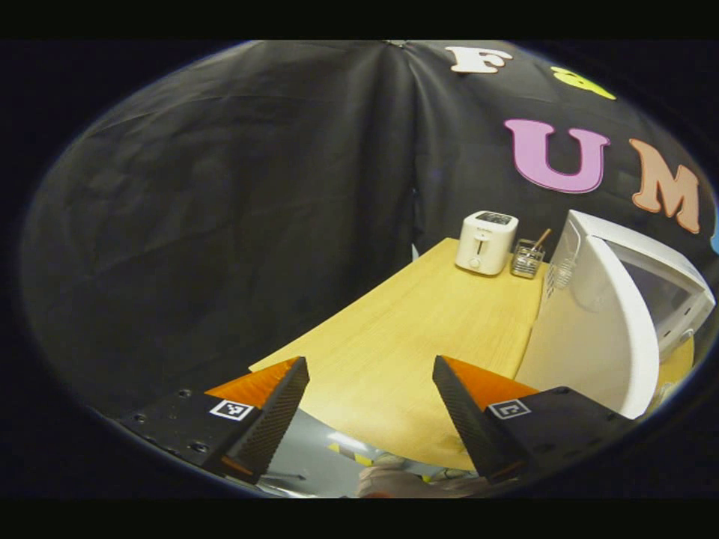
- What distance separates point [237, 224] from the camera in inches? Round it. Spell it out.
- seventeen inches
- Tell me how far into the scene point [240, 304] sits, measured from the camera. Report lengths in inches. Round it. Spell it out.
- nineteen inches
- In the actual world, point [278, 153] is how far from point [413, 445] in inches? Round it. Spell it out.
- twenty-three inches
- What's the depth of point [278, 153] in this frame in inches? Round it. Spell it out.
- seventeen inches
- Which lies at the greater depth: point [174, 253] or point [506, 410]?
- point [174, 253]
- Find the depth of point [456, 406]. Report lengths in inches. Round it. Spell it out.
- four inches
